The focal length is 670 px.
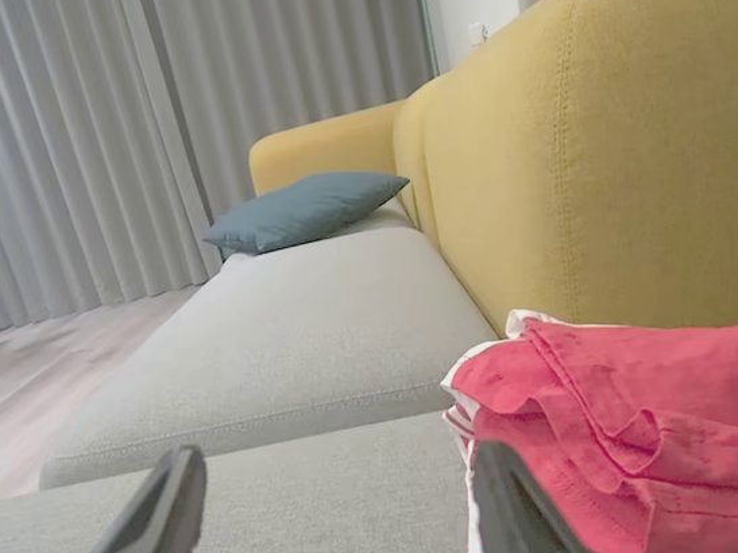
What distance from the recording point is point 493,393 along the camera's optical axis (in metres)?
0.301

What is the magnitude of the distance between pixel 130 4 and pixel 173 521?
13.342 feet

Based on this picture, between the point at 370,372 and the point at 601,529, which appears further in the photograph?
the point at 370,372

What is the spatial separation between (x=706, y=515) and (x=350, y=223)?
1691mm

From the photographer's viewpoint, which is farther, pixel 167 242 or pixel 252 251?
pixel 167 242

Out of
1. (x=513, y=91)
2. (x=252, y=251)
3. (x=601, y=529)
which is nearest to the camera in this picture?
(x=601, y=529)

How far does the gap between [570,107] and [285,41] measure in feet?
11.184

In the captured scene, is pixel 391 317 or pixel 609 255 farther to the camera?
pixel 391 317

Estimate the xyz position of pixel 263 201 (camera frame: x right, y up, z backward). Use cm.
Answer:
(-31.1, 21.3, -202.3)

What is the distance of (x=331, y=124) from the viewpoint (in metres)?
3.029

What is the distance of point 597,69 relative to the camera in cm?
58.0

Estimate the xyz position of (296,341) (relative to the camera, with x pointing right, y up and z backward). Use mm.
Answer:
(-90, -80, -816)

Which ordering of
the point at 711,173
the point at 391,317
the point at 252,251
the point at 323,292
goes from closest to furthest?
the point at 711,173 < the point at 391,317 < the point at 323,292 < the point at 252,251

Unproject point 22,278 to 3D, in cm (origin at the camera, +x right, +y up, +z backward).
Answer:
(-208.0, -0.5, -395.1)

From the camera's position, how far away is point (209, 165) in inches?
152.84

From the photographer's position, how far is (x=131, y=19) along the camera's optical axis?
12.166ft

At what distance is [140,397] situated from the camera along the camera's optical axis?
76.0cm

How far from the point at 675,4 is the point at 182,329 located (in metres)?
0.773

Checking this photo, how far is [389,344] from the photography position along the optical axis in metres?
0.757

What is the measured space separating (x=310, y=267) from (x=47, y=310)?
3.232 meters

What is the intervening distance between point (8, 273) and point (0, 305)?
0.214 metres

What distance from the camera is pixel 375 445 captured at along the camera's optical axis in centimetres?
45.0

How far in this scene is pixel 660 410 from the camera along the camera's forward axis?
244 mm
